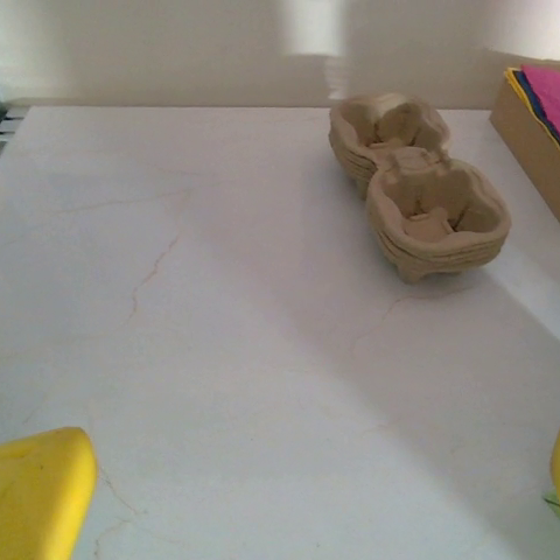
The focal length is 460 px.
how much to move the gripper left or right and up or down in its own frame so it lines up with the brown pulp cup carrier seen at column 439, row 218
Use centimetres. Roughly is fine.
Move the gripper 11 cm to the right and 6 cm down.
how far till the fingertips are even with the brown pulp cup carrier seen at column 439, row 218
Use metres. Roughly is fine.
It's 0.33 m.
